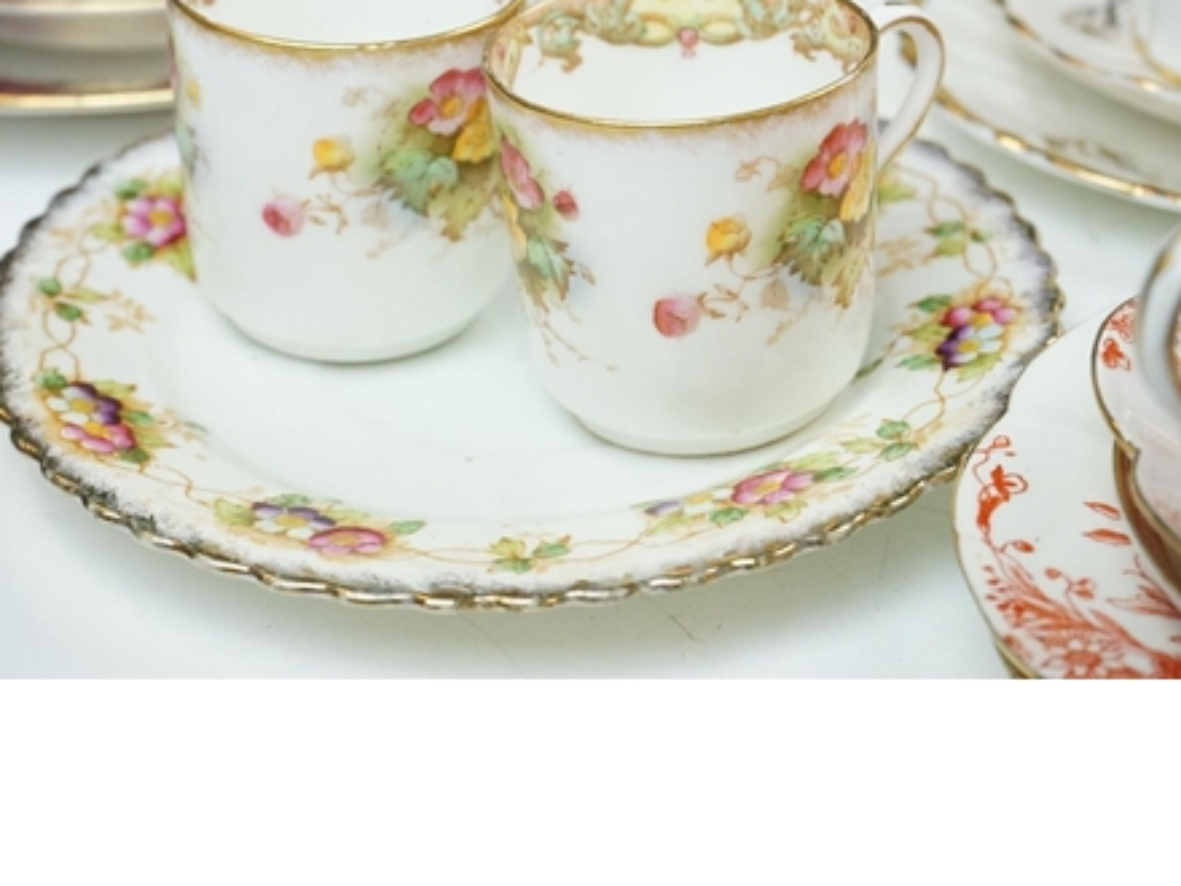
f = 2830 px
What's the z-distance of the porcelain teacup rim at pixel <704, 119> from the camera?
48.0 centimetres, roughly.
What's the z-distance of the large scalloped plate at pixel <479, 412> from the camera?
53.2 centimetres, roughly.
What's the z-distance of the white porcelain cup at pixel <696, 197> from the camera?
48.0 centimetres, roughly.
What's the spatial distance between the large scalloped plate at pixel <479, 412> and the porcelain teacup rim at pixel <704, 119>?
Just about 8.4 centimetres.
